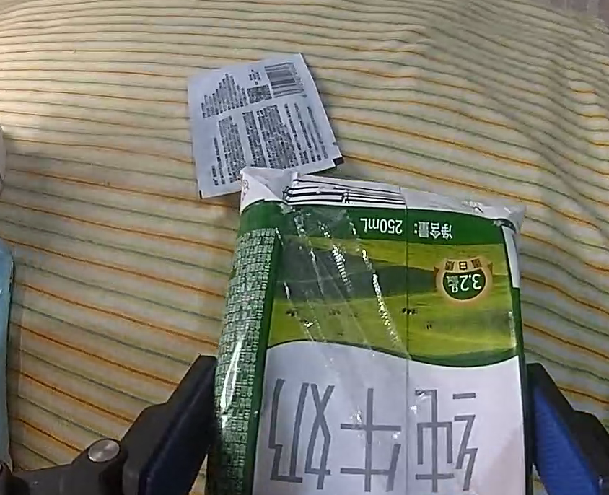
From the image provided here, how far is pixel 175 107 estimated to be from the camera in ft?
0.663

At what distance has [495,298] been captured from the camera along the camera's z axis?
0.351 feet

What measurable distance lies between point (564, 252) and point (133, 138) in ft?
0.650

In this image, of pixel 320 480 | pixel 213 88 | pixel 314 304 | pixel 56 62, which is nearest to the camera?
pixel 320 480

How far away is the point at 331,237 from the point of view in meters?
0.121

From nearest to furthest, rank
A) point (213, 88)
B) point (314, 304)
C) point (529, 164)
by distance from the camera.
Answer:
point (314, 304) → point (529, 164) → point (213, 88)

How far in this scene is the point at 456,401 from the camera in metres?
0.095

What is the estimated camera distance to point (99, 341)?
155 mm

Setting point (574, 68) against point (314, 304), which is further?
point (574, 68)

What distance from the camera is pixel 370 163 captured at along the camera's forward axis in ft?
0.589

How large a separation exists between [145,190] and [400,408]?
0.140 metres

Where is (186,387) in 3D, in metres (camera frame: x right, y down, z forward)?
(-0.029, 0.033, 0.099)

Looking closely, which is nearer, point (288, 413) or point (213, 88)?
point (288, 413)

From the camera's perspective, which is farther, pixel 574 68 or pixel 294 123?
pixel 574 68

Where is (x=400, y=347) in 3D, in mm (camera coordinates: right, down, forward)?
(23, 24, 104)

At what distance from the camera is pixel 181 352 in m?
0.152

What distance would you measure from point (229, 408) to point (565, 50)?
0.258 m

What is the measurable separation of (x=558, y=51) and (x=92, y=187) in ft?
0.860

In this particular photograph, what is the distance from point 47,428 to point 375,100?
7.81 inches

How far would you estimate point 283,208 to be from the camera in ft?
0.414

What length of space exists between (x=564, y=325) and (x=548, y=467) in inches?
3.23

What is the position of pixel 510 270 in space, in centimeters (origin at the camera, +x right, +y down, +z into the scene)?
(5.5, 0.6, 11.0)

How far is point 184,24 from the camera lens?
0.764 ft
